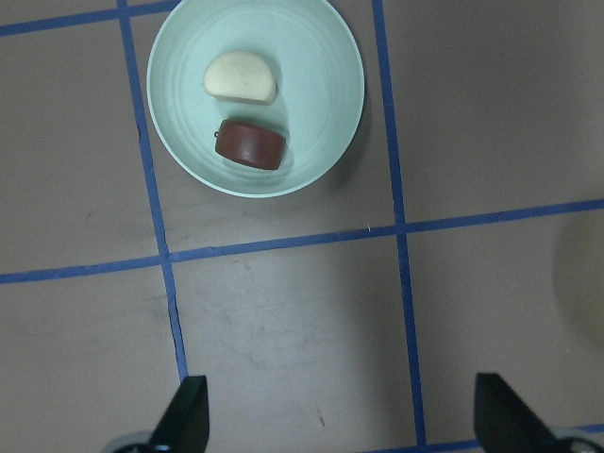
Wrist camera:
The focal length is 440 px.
> Could you tell me how far apart point column 263, row 143 and point column 360, row 276 really are?
About 16.7 cm.
> what's the real distance point column 175, row 377 to point column 296, row 406
Looks like 13.3 cm.
> Can you tell how far point column 337, row 427 is from the camera?
It's about 46.9 cm away.
> I'd like to know which is nearer the camera: point column 263, row 143 or point column 175, row 377.
That's point column 263, row 143.
> Measure the straight-line distance from point column 92, row 432 to point column 568, row 363.
I'd say 51.5 cm.
> How far into the scene is point column 360, row 276, counting from the camera?
Depth: 44.8 cm.
> What distance is point column 92, row 432 from the camera at?
It's roughly 47.3 cm from the lens.
> For this image, is point column 296, row 406 less than 80 cm away from the camera? Answer yes or no.
yes
